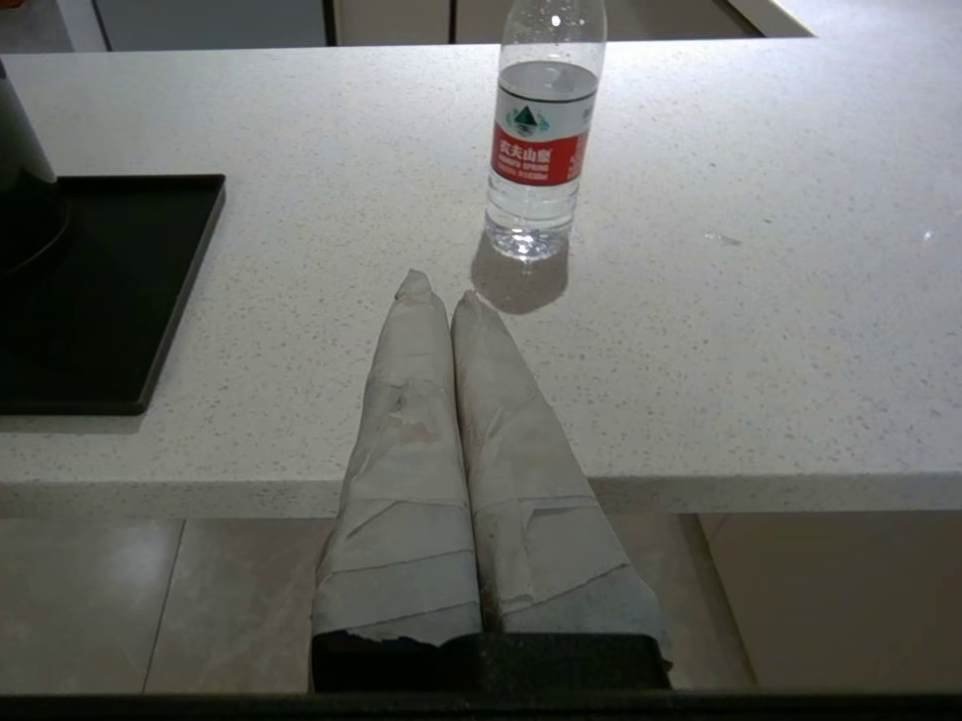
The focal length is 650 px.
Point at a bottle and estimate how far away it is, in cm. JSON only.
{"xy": [552, 41], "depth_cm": 36.3}
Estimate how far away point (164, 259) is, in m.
0.459
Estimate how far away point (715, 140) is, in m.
0.574
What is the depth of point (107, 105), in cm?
64.5
